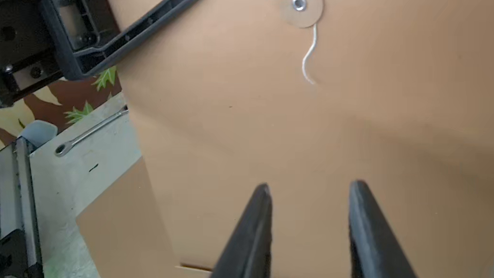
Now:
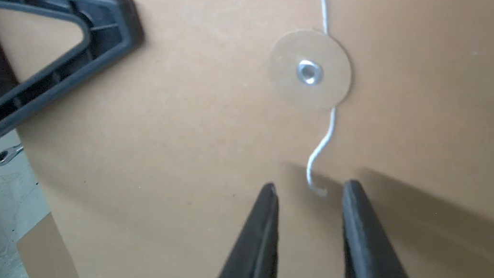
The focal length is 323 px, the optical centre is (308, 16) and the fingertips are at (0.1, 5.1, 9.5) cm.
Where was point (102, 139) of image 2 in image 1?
[174, 65]
